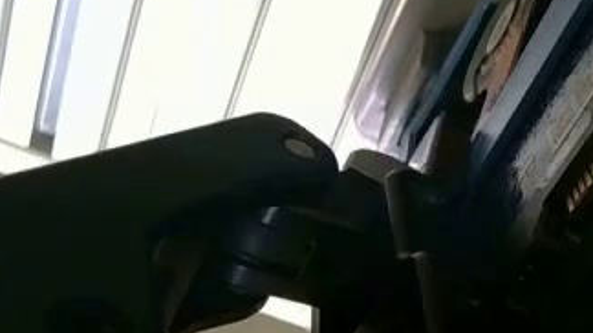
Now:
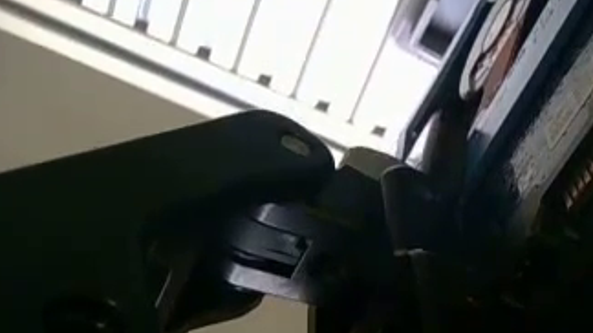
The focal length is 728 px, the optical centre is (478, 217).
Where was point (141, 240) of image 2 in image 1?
on the gripper
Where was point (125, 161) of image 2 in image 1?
on the gripper
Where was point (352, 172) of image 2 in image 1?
on the gripper
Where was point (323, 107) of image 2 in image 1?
hidden
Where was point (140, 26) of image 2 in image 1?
out of view
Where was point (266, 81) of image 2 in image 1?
hidden
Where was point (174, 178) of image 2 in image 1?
on the gripper
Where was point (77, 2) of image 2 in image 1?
out of view
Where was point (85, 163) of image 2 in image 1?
on the gripper
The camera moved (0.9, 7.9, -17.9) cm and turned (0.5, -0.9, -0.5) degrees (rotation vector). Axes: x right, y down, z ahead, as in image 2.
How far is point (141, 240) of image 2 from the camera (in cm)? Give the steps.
In image 1: it moves with the camera, so can't triangulate
Estimated depth ≈ 8.2 cm
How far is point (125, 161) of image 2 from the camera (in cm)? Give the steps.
In image 1: it moves with the camera, so can't triangulate
Estimated depth ≈ 9.1 cm
